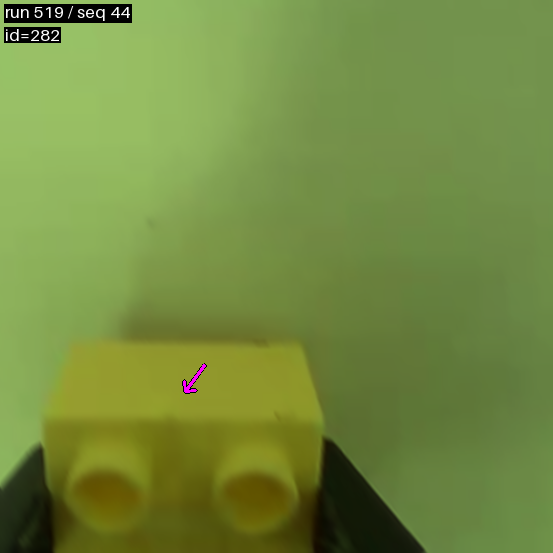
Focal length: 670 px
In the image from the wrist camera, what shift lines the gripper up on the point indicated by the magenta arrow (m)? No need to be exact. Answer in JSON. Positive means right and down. {"right_m": 0.00, "down_m": -0.02}
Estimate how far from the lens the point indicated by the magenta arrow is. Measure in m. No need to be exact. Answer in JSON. {"value_m": 0.08}
